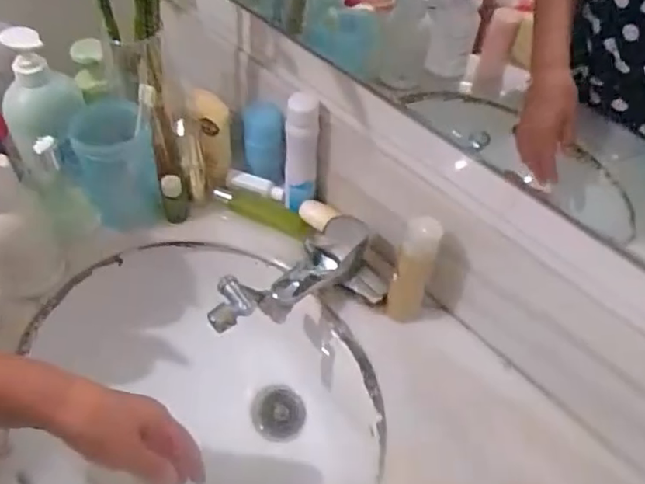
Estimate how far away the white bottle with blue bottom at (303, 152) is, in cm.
67.3
